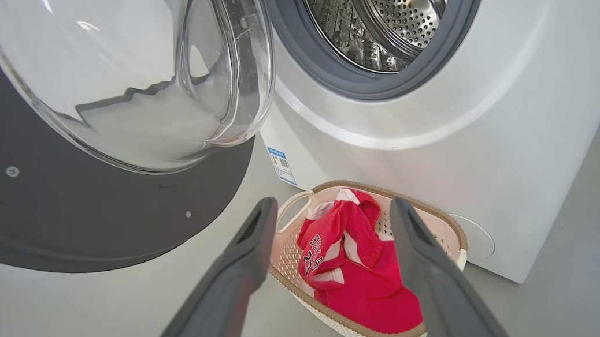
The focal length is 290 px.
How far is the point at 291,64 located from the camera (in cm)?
51.4

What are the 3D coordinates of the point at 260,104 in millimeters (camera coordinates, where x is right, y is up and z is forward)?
(-48, 79, 350)

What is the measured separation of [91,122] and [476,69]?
0.378 m

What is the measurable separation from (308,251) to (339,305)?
0.091 m

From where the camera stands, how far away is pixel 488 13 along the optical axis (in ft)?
0.873

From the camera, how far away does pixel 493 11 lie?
0.857 feet

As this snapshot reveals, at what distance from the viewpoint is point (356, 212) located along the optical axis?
17.07 inches

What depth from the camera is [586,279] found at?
423 mm

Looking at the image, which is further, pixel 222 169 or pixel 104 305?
pixel 104 305

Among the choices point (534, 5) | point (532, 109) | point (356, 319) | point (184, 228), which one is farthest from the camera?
point (356, 319)

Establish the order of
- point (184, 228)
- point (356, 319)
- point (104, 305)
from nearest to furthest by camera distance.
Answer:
point (184, 228) < point (356, 319) < point (104, 305)

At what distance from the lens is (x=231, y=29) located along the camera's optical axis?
1.022ft

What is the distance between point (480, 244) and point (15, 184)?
543 mm

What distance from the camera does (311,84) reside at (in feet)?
1.673

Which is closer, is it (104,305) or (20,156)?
(20,156)

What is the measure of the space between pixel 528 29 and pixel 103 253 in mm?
441

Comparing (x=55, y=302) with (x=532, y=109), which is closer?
(x=532, y=109)

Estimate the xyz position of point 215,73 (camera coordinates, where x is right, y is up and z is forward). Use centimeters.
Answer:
(-8.8, 9.9, 29.9)

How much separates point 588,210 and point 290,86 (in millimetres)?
642

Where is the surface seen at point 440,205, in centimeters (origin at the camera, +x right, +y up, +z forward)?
(22.5, -5.9, 44.3)

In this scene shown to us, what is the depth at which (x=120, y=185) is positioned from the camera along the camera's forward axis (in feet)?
0.877

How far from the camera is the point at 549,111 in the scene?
0.863 feet

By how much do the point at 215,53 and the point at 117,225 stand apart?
7.45 inches
